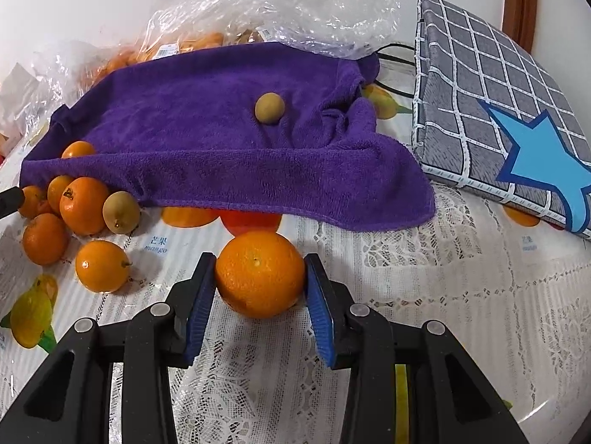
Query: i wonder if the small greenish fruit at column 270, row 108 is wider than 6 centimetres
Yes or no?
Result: no
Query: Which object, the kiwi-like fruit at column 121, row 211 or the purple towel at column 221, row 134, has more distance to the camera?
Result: the purple towel
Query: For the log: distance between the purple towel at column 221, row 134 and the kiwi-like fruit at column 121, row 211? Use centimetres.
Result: approximately 10.2 centimetres
